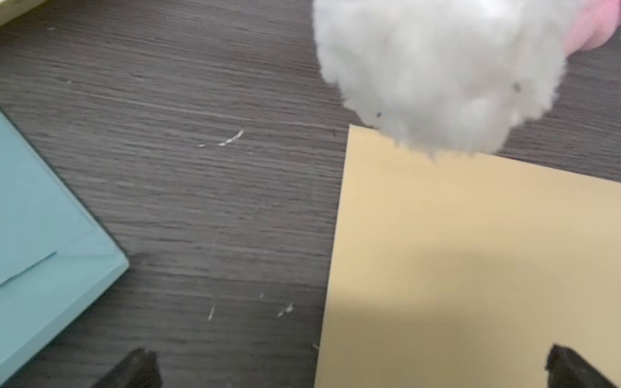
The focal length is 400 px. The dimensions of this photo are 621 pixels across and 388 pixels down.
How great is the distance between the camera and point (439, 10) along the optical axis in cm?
6.9

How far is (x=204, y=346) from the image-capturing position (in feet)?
0.47

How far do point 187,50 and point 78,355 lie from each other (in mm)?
124

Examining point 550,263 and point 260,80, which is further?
point 260,80

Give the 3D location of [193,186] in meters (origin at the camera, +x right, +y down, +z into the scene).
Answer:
(-0.045, -0.004, 0.167)

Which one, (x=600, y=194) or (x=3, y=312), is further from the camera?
(x=600, y=194)

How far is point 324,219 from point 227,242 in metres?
0.04

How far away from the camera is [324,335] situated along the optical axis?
0.14 meters

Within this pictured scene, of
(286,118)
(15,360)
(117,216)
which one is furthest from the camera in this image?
(286,118)

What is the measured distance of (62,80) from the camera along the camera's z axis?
0.18 m

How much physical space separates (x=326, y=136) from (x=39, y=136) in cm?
11.3

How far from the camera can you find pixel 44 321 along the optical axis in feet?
0.47

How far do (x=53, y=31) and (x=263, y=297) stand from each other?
0.15 meters

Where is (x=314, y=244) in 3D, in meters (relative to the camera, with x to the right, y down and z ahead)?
(0.003, 0.017, 0.159)

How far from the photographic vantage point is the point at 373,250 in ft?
0.52

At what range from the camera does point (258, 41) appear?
0.20 meters

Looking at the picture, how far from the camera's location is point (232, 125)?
179 mm

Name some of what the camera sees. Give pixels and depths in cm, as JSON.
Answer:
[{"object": "manila envelope", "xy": [553, 273], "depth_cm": 15.5}]
